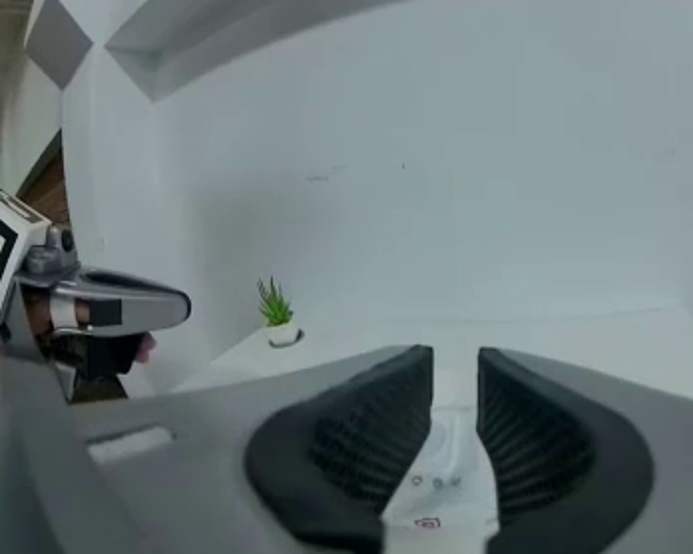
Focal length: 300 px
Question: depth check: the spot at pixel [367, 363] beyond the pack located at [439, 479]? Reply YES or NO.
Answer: NO

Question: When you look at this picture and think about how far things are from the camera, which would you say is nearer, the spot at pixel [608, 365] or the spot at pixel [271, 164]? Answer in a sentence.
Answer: From the camera's viewpoint, the closer of the spot at pixel [608, 365] and the spot at pixel [271, 164] is the spot at pixel [608, 365].

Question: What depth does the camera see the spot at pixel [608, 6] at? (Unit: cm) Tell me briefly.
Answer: The spot at pixel [608, 6] sits 20.8 centimetres from the camera.

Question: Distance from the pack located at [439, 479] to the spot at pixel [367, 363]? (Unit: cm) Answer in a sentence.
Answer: The distance of the spot at pixel [367, 363] from the pack located at [439, 479] is about 20.1 centimetres.

